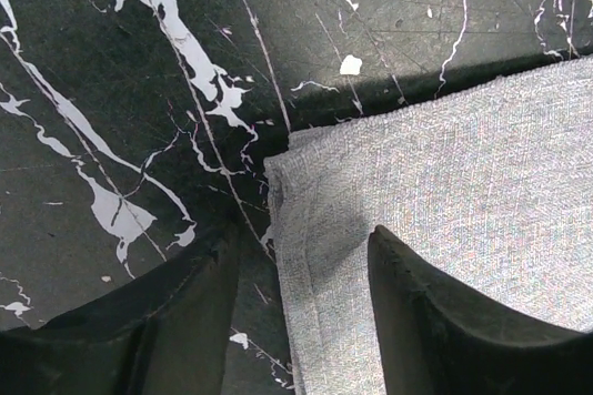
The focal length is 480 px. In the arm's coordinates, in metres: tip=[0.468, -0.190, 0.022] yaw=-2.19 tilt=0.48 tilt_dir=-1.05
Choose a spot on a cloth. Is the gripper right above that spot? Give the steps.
Cloth: at (578, 182)
Where the gripper would land: (299, 225)
Gap right in the picture ≈ 0.099 m
Gap up in the picture ≈ 0.006 m
Picture right, in the arm's axes = (cos(yaw), sin(yaw)) = (cos(-2.19), sin(-2.19)) = (-0.580, -0.814)
Picture up, in the arm's axes = (-sin(yaw), cos(yaw)) = (0.814, -0.580)
Move = gap right * picture right + gap up * picture up = 0.099 * (-0.580, -0.814) + 0.006 * (0.814, -0.580) = (-0.053, -0.084) m
New position = tip + move = (0.468, -0.190) + (-0.053, -0.084) = (0.415, -0.274) m
Distance to move = sqrt((-0.053)^2 + (-0.084)^2) = 0.099 m
Lined up (within 0.02 m)? 0.099 >= 0.02, so no
